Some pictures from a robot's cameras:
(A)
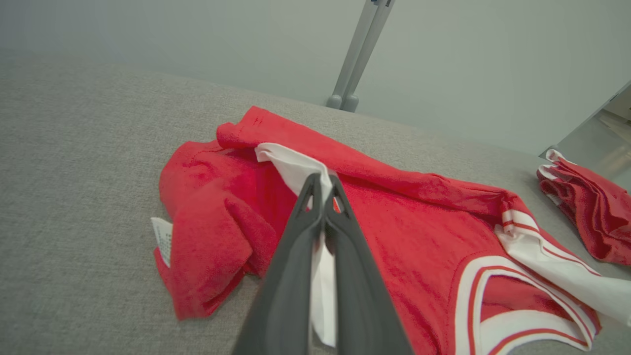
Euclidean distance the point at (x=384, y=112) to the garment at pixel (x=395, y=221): 57.0 cm
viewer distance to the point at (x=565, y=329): 17.9 cm
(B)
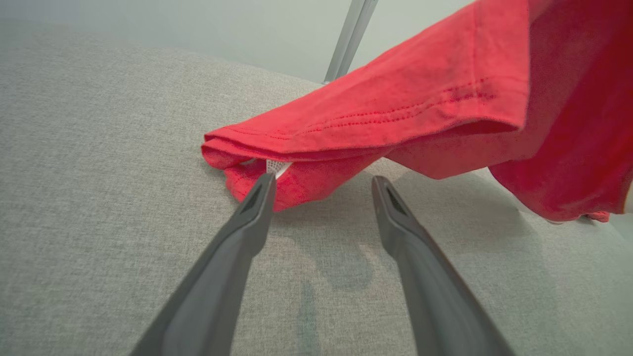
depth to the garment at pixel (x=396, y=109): 11.3 cm
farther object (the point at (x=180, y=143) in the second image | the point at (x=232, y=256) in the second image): the point at (x=180, y=143) in the second image
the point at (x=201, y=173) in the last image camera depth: 18.4 cm
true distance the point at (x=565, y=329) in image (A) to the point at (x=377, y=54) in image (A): 57.9 cm
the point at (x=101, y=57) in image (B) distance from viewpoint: 24.5 cm
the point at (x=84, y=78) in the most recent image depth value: 21.4 cm
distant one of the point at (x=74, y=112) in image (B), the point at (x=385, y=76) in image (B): the point at (x=74, y=112) in image (B)
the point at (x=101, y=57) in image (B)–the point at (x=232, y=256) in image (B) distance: 30.9 cm
